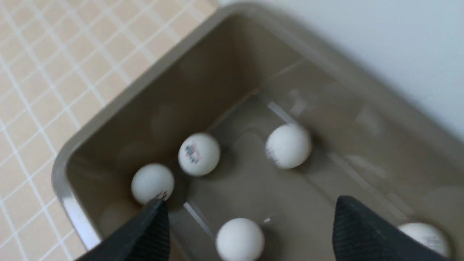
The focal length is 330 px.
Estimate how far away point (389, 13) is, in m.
0.183
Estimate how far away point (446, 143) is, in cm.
20.7
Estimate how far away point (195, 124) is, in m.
0.354
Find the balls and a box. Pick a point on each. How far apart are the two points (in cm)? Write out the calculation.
Balls: at (199, 153), depth ≈ 32.3 cm
Box: at (145, 119), depth ≈ 31.2 cm
Gap in the image plane ≈ 6.0 cm
Depth gap = 32.3 - 31.2 = 1.1 cm
Distance = √(gap in the image plane² + depth gap²) = √(6.0² + 1.1²) = 6.1 cm
